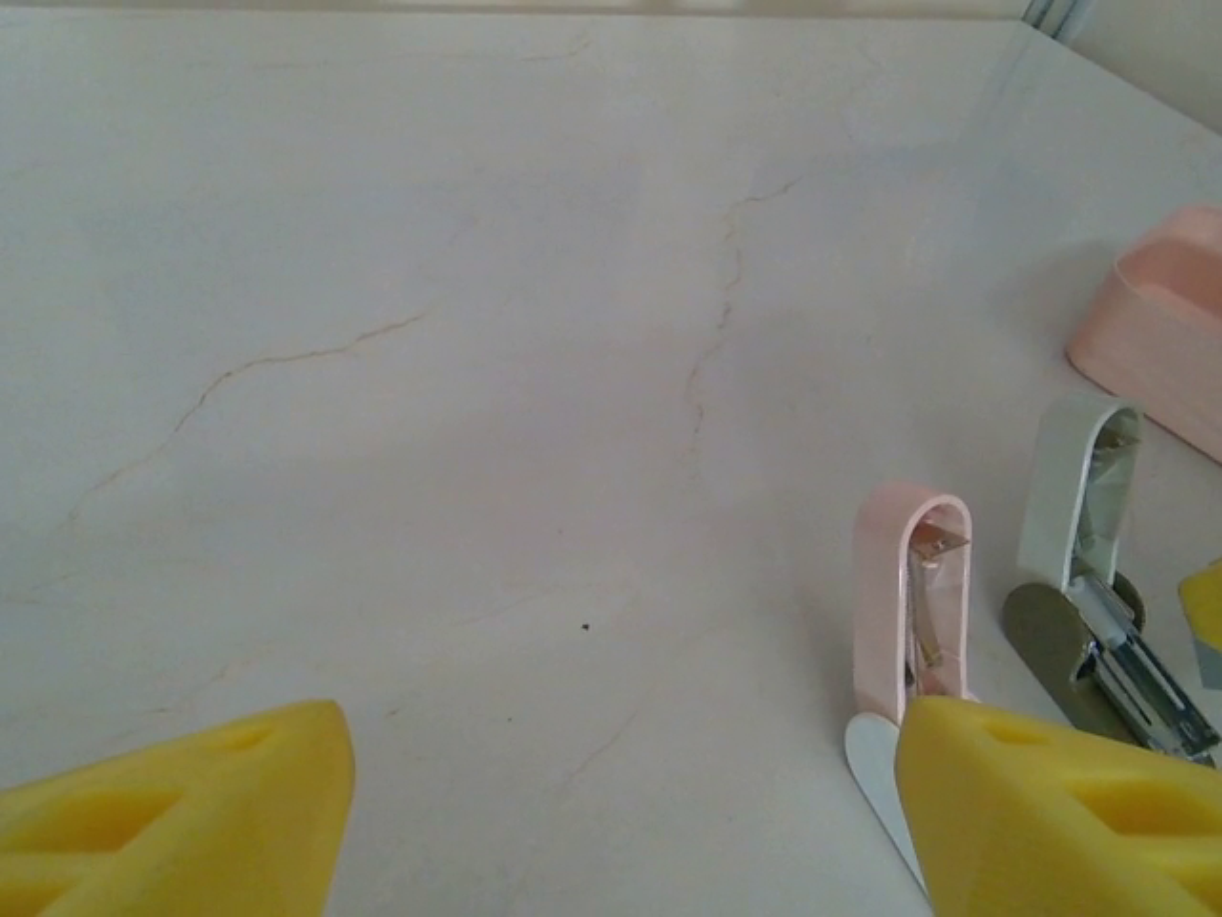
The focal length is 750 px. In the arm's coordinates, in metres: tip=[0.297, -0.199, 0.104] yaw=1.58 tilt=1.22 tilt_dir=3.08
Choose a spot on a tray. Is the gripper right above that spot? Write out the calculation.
Tray: at (1159, 329)
Going straight down, the gripper lands at: (543, 912)
Gap right in the picture ≈ 0.221 m
Gap up in the picture ≈ 0.195 m
Picture right, in the arm's axes = (cos(yaw), sin(yaw)) = (cos(1.58), sin(1.58)) = (-0.009, 1.000)
Picture up, in the arm's axes = (-sin(yaw), cos(yaw)) = (-1.000, -0.009)
Move = gap right × picture right + gap up × picture up = 0.221 × (-0.009, 1.000) + 0.195 × (-1.000, -0.009) = (-0.197, 0.219) m
New position = tip + move = (0.297, -0.199) + (-0.197, 0.219) = (0.100, 0.020) m
Length of the move = √((-0.197)² + 0.219²) = 0.295 m
Lined up (within 0.02 m)? 0.295 ≥ 0.02, so no
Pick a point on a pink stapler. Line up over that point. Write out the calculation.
Pink stapler: at (913, 614)
Going straight down, the gripper lands at: (543, 912)
Gap right in the picture ≈ 0.079 m
Gap up in the picture ≈ 0.055 m
Picture right, in the arm's axes = (cos(yaw), sin(yaw)) = (cos(1.58), sin(1.58)) = (-0.009, 1.000)
Picture up, in the arm's axes = (-sin(yaw), cos(yaw)) = (-1.000, -0.009)
Move = gap right × picture right + gap up × picture up = 0.079 × (-0.009, 1.000) + 0.055 × (-1.000, -0.009) = (-0.056, 0.079) m
New position = tip + move = (0.297, -0.199) + (-0.056, 0.079) = (0.241, -0.120) m
Length of the move = √((-0.056)² + 0.079²) = 0.097 m
Lined up to begin with (within 0.02 m)? 0.097 ≥ 0.02, so no
